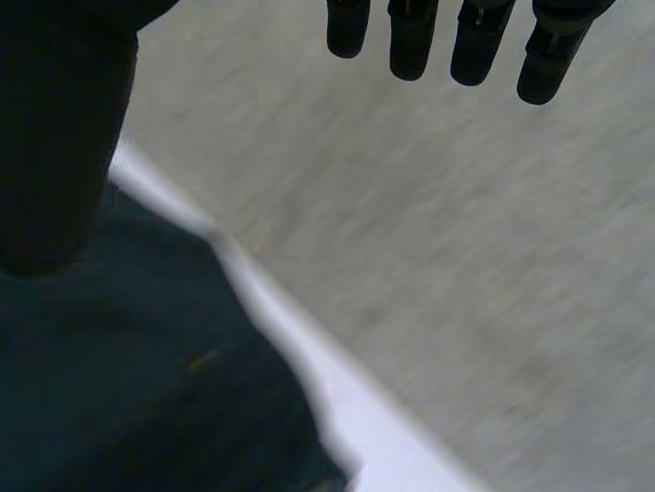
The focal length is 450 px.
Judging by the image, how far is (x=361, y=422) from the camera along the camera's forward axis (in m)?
0.53

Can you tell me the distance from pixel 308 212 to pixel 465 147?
223 millimetres

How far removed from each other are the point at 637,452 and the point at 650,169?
0.32 meters

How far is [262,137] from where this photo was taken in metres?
0.64

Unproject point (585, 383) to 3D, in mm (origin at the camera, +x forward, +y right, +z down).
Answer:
(521, 300, 160)

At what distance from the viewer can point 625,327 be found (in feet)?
1.65

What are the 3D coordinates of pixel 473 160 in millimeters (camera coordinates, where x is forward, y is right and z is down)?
(545, 178, -104)

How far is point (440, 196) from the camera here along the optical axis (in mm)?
561

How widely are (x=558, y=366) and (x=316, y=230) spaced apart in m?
0.34

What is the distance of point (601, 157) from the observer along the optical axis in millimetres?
498

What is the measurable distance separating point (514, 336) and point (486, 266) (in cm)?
9.2

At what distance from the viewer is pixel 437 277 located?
57.0cm

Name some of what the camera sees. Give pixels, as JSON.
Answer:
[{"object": "shirt", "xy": [116, 391]}]

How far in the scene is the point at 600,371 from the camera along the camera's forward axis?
0.52 m

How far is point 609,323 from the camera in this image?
0.51 meters

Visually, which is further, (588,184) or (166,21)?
(166,21)

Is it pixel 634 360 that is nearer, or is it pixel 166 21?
pixel 634 360
